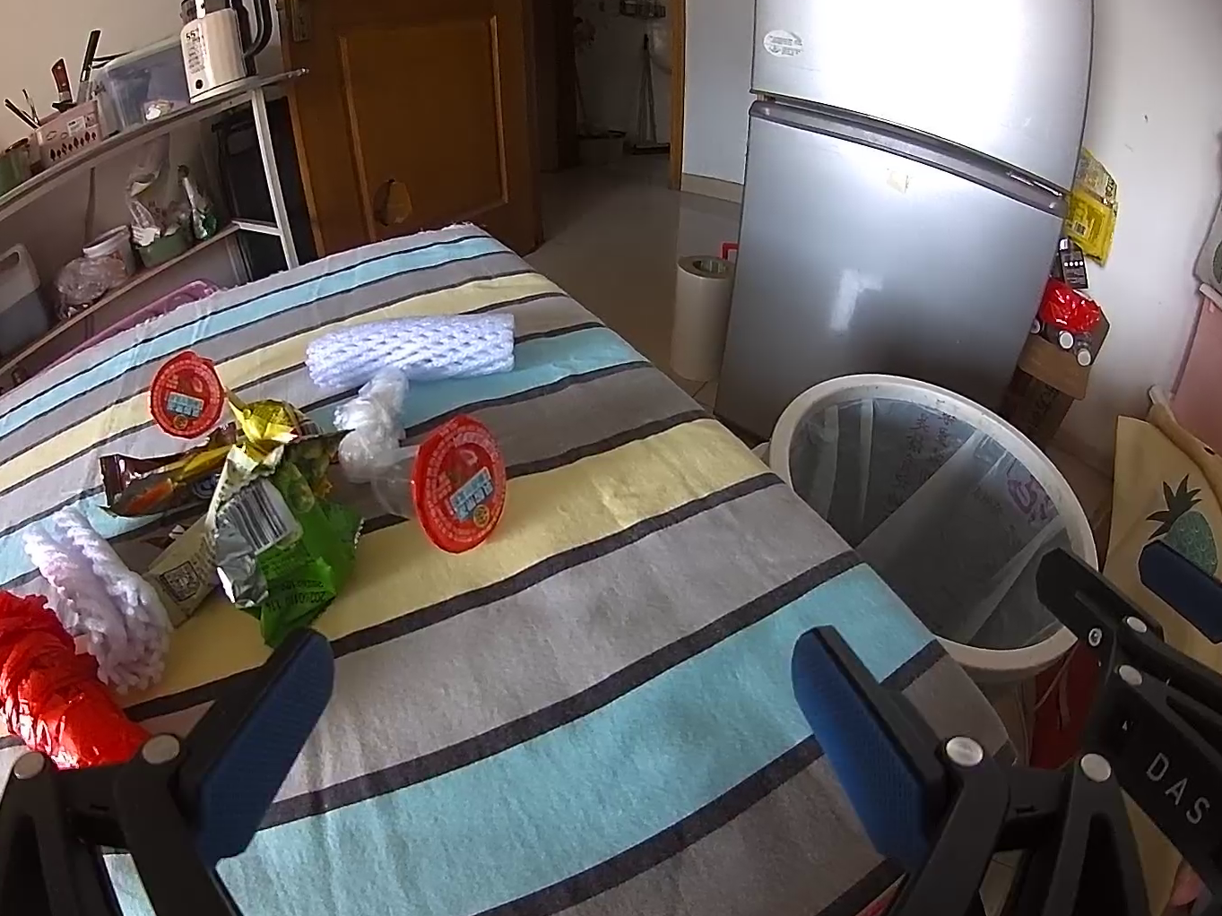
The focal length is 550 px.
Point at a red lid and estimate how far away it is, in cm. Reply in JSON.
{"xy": [461, 480], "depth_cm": 19.2}
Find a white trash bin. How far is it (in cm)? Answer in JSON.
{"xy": [939, 492], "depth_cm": 36.1}
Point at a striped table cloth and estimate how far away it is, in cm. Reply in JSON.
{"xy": [560, 791], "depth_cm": 13.5}
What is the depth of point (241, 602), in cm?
15.2
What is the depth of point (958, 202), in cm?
50.8
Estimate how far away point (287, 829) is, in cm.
12.2
